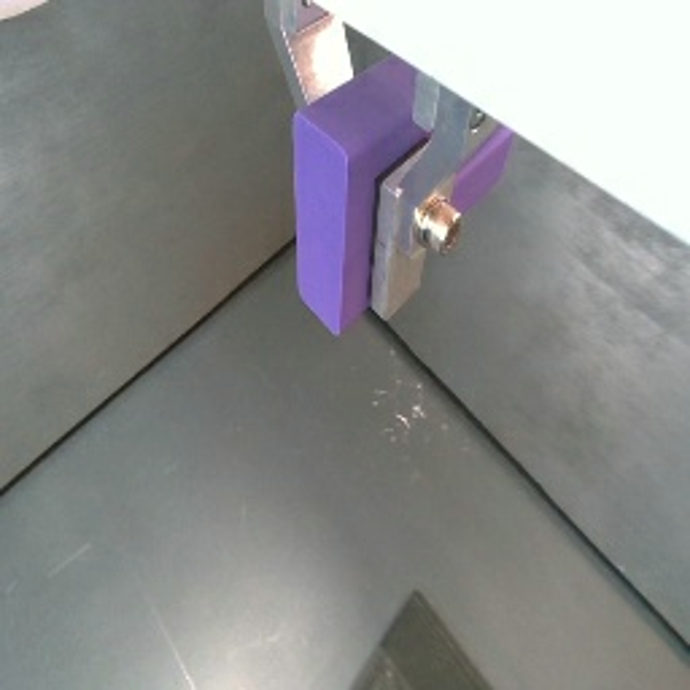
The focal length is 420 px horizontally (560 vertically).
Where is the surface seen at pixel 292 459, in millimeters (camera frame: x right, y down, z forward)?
(-35, 67, 337)

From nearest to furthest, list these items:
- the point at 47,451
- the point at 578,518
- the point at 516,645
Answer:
the point at 516,645, the point at 578,518, the point at 47,451

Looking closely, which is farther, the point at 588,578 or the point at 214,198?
the point at 214,198

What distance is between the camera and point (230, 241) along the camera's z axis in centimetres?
39.0

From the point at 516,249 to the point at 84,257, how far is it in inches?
13.29

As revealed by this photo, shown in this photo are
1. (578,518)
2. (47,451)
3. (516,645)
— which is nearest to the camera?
(516,645)

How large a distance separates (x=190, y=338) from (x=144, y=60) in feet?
0.573

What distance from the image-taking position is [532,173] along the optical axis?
0.323 meters

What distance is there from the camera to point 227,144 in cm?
37.9

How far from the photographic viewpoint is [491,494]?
32.8 cm

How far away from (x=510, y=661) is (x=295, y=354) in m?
0.238

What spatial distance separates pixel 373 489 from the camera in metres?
0.328

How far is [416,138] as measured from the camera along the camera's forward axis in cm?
12.5

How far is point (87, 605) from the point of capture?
11.35 inches

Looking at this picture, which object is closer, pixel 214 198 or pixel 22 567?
pixel 22 567

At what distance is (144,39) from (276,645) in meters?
0.360

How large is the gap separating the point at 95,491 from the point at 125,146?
0.673 feet

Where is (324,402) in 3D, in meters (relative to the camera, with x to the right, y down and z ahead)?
(-0.010, 0.035, 0.358)

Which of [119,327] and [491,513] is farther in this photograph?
[119,327]

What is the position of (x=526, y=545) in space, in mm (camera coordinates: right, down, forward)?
(142, 111, 313)

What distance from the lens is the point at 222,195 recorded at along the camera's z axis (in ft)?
1.250

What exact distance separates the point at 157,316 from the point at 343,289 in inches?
10.90

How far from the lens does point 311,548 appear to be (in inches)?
12.14
